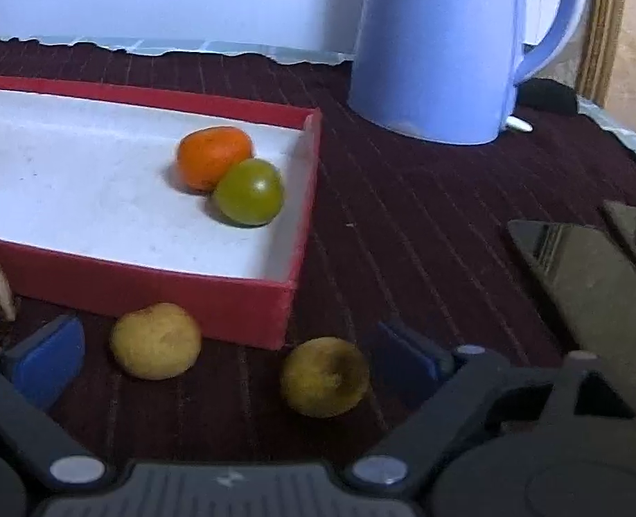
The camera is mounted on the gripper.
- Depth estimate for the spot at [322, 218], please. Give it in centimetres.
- 28.9 cm.
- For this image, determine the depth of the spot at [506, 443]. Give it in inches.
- 2.6 in.
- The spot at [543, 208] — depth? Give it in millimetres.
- 337 mm.
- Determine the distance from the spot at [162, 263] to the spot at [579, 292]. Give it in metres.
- 0.210 m.
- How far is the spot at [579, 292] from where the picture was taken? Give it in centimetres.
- 24.5 cm.
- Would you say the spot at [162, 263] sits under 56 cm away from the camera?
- Yes.
